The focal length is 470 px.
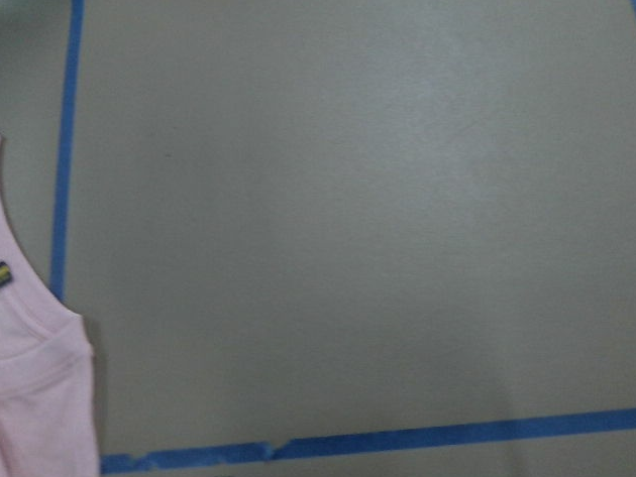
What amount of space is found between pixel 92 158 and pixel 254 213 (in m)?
0.123

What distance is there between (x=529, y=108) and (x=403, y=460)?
22.4 cm

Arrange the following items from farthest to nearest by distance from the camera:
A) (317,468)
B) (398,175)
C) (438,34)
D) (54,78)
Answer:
(54,78)
(438,34)
(398,175)
(317,468)

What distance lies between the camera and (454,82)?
0.307m

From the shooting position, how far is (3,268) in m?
0.300

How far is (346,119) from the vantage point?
307 mm

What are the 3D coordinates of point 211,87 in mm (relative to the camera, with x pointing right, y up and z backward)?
(-74, 105, -325)

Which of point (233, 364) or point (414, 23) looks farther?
point (414, 23)

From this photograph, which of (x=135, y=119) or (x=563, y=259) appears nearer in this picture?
(x=563, y=259)

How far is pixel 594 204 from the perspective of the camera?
27.3 cm

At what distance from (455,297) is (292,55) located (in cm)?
19.7

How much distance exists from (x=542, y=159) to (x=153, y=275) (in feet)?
0.817

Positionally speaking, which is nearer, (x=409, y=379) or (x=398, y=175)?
(x=409, y=379)

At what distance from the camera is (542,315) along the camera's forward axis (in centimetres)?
25.7

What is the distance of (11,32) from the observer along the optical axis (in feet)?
1.178

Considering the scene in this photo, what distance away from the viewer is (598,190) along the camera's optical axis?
27.5 cm

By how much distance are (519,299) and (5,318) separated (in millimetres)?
309

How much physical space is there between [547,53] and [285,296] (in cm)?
23.3

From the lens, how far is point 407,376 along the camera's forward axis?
255mm

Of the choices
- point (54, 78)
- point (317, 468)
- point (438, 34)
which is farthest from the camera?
point (54, 78)

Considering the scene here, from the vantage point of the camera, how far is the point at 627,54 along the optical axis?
0.983 ft

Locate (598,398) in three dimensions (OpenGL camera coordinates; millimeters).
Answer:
(146, -84, -242)

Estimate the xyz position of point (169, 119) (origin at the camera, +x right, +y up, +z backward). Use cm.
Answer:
(-10.2, 8.2, -32.1)
